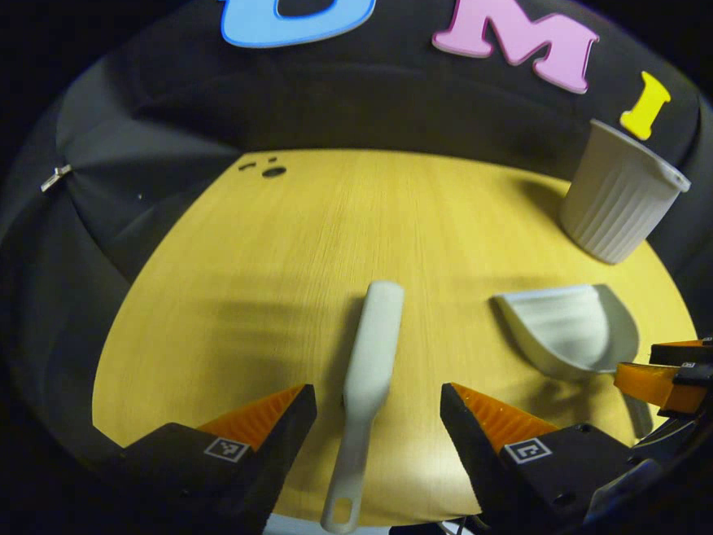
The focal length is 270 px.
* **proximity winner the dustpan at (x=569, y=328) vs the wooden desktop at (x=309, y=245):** The dustpan
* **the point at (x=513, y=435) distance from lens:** 0.073 m
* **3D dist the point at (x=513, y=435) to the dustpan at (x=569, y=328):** 0.286 m
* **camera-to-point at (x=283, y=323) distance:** 0.293 m
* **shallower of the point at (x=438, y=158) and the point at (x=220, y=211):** The point at (x=220, y=211)
